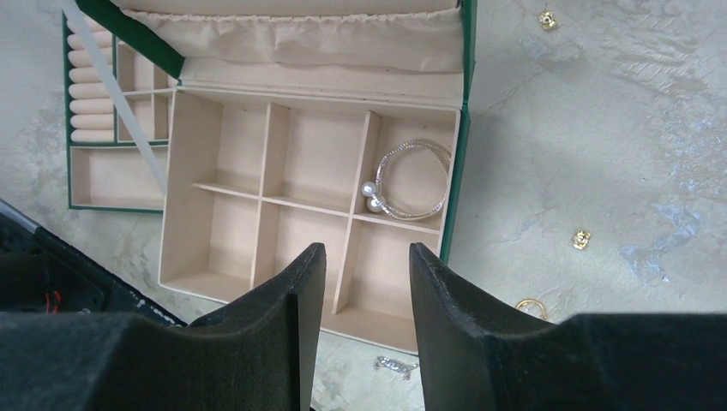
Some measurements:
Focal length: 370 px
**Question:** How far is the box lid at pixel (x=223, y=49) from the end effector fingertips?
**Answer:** 193 millimetres

